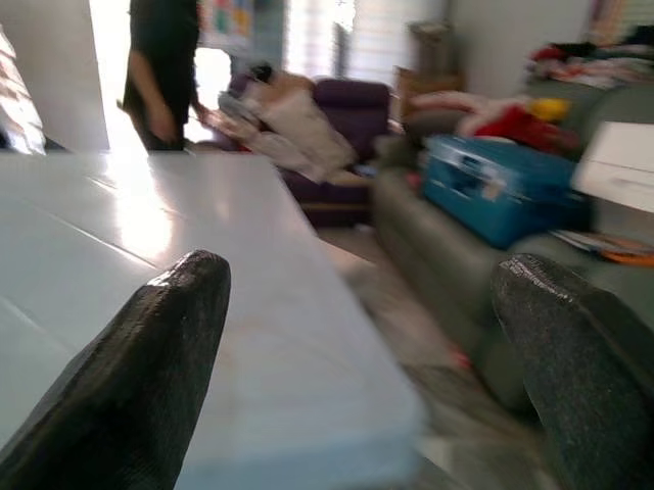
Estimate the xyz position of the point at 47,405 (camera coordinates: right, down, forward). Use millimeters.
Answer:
(-41, 25, 61)

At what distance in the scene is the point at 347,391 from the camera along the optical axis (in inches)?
10.04

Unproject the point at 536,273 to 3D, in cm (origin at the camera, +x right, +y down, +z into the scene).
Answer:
(4.3, 0.7, 8.5)

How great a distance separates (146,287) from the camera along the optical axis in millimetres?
77

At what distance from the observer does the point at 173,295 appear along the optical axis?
73 mm

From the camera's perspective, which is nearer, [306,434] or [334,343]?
[306,434]

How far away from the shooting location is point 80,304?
12.85 inches

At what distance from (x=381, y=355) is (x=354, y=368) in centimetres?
2.4

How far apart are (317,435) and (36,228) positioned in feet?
1.403

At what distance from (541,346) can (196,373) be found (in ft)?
0.218

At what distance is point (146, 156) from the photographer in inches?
34.36

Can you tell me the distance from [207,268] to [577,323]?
7.1 centimetres

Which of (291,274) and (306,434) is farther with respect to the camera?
(291,274)

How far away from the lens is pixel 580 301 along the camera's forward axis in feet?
0.232

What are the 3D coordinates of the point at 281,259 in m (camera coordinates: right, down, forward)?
(-0.047, 0.023, 0.428)

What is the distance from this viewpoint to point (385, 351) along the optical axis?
0.295 metres

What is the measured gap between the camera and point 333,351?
11.45 inches

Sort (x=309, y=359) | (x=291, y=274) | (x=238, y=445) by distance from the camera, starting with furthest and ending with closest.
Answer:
(x=291, y=274) > (x=309, y=359) > (x=238, y=445)

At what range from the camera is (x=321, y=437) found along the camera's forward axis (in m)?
0.222

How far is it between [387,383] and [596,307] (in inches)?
8.33

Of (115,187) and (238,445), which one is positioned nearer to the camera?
(238,445)

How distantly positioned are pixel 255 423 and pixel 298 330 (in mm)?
92

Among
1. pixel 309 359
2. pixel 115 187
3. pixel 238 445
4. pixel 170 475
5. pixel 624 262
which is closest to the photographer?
pixel 170 475
